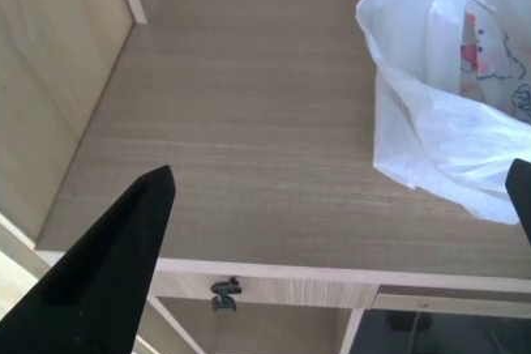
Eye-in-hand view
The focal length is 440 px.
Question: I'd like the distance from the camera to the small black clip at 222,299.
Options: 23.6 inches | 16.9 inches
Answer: 16.9 inches

